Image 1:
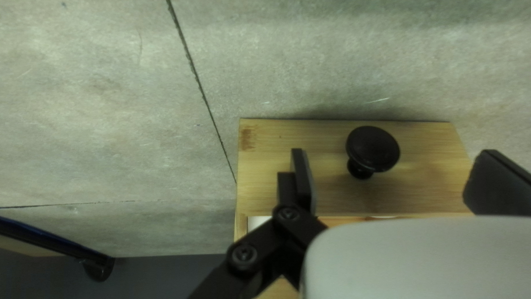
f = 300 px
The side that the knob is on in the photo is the right.
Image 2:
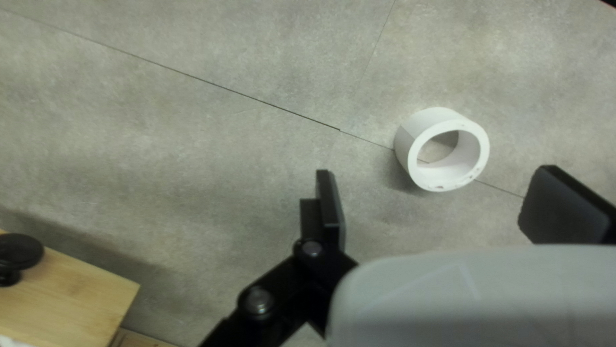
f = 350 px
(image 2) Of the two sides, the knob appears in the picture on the left.
